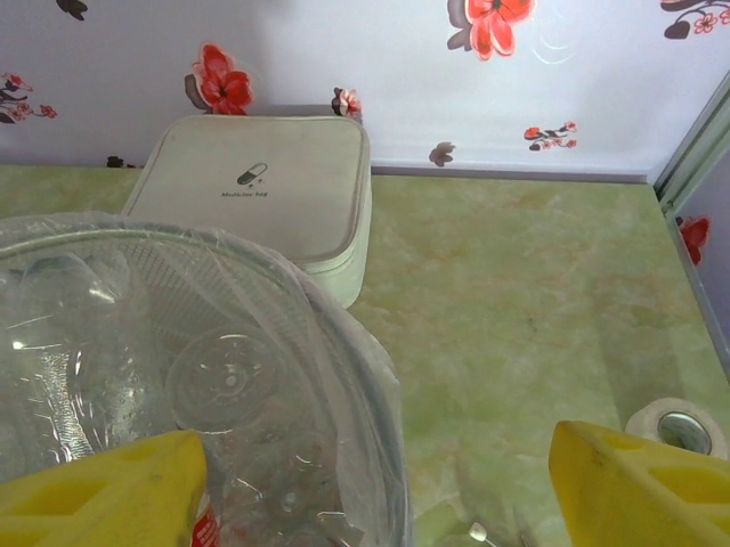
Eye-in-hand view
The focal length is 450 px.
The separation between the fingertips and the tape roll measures 404 mm.
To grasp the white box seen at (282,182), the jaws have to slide left.
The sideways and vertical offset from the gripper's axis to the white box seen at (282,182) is 96 mm to the left and 40 mm down.
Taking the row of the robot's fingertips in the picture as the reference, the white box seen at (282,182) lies above it.
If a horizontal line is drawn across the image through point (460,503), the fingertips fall above it.
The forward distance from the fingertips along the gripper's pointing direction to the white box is 412 mm.
